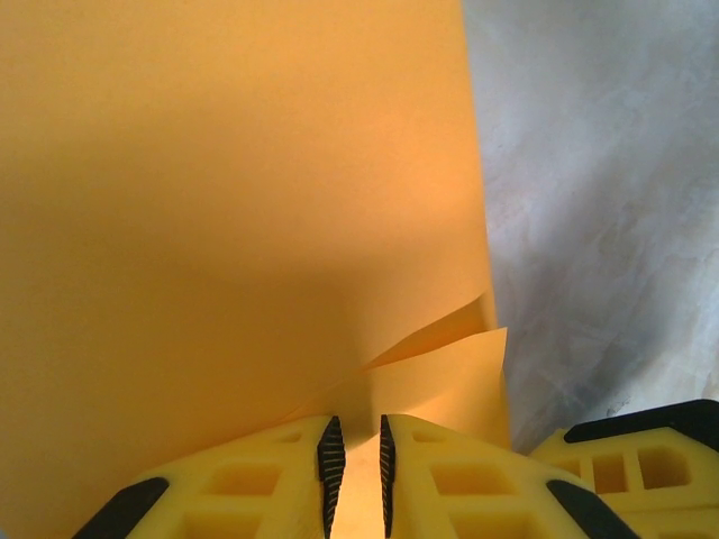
Input: For this image, determine the depth of the point at (713, 262). Use inches. Use a full sentence.
Output: The camera depth at the point at (713, 262) is 6.5 in.
Input: the point at (633, 354) or the point at (431, 239) nearer to camera
Use a full sentence.
Output: Comparing how far the point at (633, 354) and the point at (431, 239) are from the camera, the nearer is the point at (431, 239).
Input: Quick one: depth of the point at (115, 27) in inches? Use a full sentence.
Output: The camera is separated from the point at (115, 27) by 2.3 in.
Input: i need the depth for the point at (272, 249)
Use inches. Use a full sentence.
Output: In this image, the depth of the point at (272, 249) is roughly 3.0 in.
Input: Give the 3D distance separating the point at (633, 354) and the point at (478, 323). Use inches. Use a full sentence.
Output: The straight-line distance between the point at (633, 354) and the point at (478, 323) is 3.2 in.
Input: The point at (353, 264) and the point at (478, 323): which is further from the camera? Use a full sentence.
Output: Of the two, the point at (353, 264) and the point at (478, 323), the farther is the point at (478, 323).
